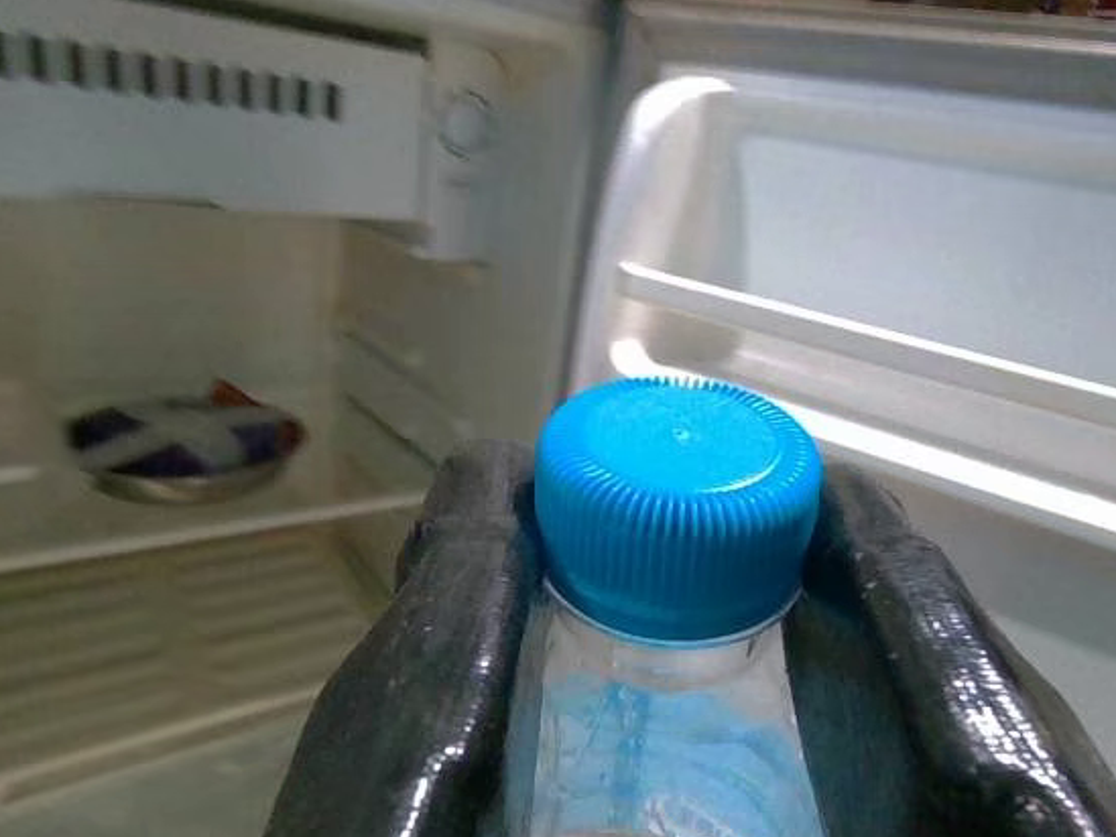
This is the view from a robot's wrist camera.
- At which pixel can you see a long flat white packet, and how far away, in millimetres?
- Long flat white packet not visible.
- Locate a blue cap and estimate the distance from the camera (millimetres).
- column 673, row 504, 75mm
